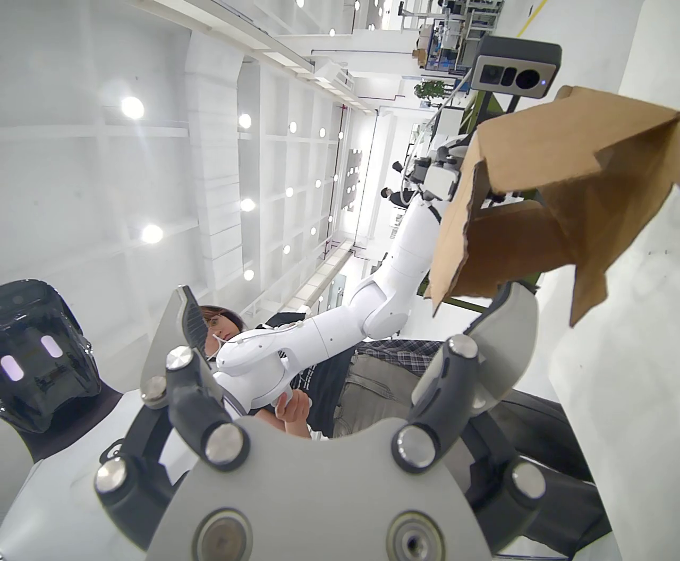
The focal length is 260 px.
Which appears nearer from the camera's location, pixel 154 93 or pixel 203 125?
pixel 154 93

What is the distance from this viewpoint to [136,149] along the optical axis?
133.23 inches

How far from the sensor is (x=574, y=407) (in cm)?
31.8

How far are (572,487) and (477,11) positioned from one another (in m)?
5.25

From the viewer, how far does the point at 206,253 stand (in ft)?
14.66

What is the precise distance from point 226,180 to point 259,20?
2.71m

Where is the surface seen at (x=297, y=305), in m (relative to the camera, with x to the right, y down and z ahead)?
(-0.937, 1.030, 6.470)

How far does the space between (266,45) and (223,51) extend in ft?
2.22

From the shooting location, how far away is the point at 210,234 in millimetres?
4349

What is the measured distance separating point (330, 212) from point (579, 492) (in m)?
7.05

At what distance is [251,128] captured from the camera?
4649 millimetres

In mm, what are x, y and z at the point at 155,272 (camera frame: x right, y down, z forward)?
(-2804, 121, 3920)

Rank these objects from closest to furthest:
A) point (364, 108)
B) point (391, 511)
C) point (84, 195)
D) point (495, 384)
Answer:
point (391, 511) < point (495, 384) < point (84, 195) < point (364, 108)

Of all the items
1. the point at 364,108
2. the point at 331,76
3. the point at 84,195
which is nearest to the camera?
the point at 84,195

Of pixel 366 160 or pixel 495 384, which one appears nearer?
pixel 495 384

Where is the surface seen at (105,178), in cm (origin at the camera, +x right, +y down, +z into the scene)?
(-295.5, -110.7, 312.6)

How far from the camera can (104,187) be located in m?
3.14

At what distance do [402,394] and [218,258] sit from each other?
452.9cm

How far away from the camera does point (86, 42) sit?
260.7 cm

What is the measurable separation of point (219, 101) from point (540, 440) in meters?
5.19

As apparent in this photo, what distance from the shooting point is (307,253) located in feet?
22.16

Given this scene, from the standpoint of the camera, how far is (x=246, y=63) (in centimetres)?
435.9

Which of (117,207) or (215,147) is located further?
(215,147)
